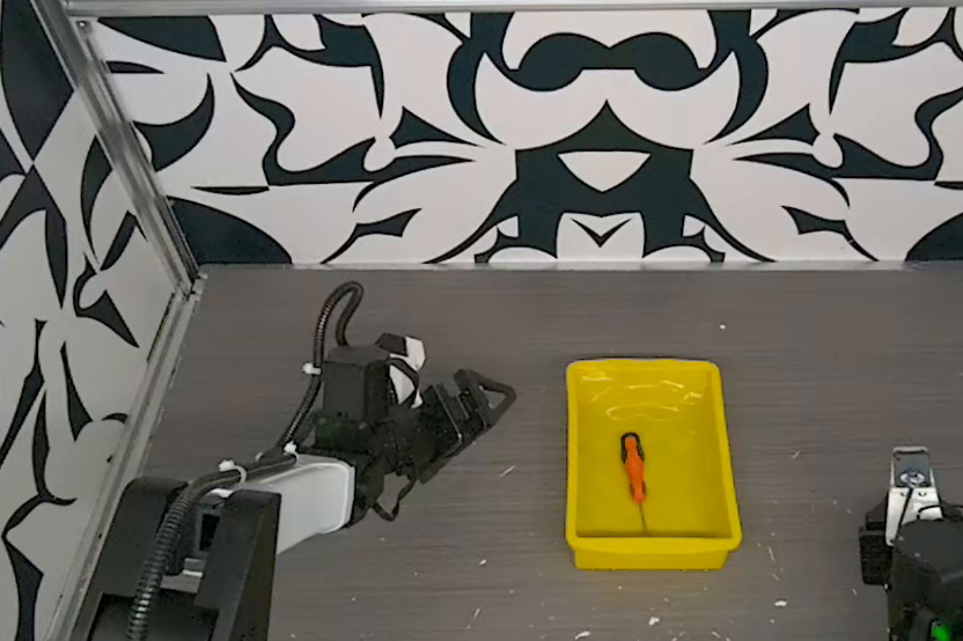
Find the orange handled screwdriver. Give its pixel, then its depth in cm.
(631, 443), 102.4 cm
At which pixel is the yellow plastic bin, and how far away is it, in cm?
(677, 409), 108.1 cm
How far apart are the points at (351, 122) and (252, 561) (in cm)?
72.9
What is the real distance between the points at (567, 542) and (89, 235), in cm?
68.6
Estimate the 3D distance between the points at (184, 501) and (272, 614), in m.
0.090
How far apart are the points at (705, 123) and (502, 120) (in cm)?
25.6
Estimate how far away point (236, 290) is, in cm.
123.7
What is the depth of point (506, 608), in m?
0.921
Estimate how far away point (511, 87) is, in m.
1.069
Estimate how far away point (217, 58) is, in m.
1.028
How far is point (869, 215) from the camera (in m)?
1.225
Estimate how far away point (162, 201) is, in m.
1.178
